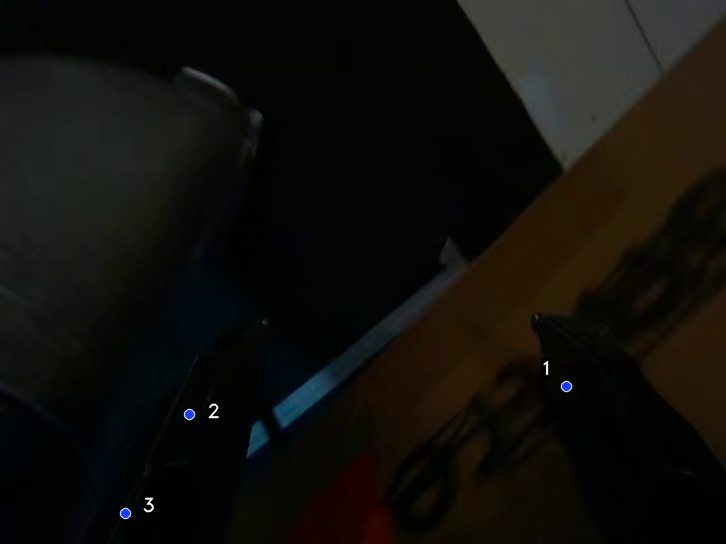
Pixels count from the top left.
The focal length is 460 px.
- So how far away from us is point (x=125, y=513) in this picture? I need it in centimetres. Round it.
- The camera sees point (x=125, y=513) at a depth of 6 centimeters.
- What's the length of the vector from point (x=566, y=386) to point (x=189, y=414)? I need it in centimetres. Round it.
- Measured point to point, point (x=566, y=386) and point (x=189, y=414) are 7 centimeters apart.
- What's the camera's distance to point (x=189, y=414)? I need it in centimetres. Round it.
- In this image, the depth of point (x=189, y=414) is roughly 7 centimeters.
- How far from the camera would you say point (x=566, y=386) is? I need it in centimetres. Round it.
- Seen from the camera, point (x=566, y=386) lies at a depth of 10 centimeters.
